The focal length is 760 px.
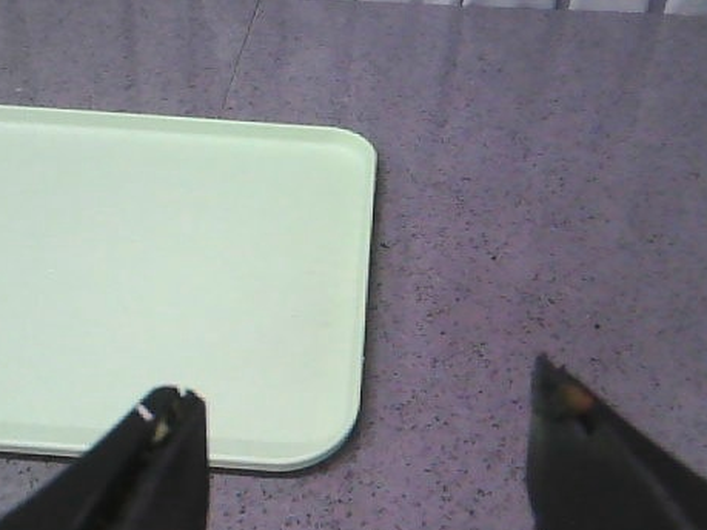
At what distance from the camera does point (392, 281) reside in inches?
16.78

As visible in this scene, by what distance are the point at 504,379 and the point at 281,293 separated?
12.6 centimetres

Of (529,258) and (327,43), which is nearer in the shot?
(529,258)

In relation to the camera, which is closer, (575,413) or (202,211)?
(575,413)

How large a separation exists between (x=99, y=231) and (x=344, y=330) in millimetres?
159

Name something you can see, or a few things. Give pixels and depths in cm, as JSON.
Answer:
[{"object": "tray", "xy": [108, 262], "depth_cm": 42.3}]

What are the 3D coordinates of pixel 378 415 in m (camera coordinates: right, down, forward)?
(0.012, 0.070, 0.360)

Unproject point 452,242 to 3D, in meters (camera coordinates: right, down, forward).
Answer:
(0.059, -0.013, 0.452)

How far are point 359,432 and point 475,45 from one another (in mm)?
405

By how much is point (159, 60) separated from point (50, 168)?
165 millimetres

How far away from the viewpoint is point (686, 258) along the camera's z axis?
0.449 meters

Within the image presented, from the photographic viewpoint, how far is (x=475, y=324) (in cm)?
40.4

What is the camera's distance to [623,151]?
53.0cm

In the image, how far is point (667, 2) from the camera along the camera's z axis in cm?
69.8

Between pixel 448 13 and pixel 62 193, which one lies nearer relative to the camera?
pixel 62 193

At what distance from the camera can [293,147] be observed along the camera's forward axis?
1.690 ft

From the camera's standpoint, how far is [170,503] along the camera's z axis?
0.098m

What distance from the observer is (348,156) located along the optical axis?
1.671 ft
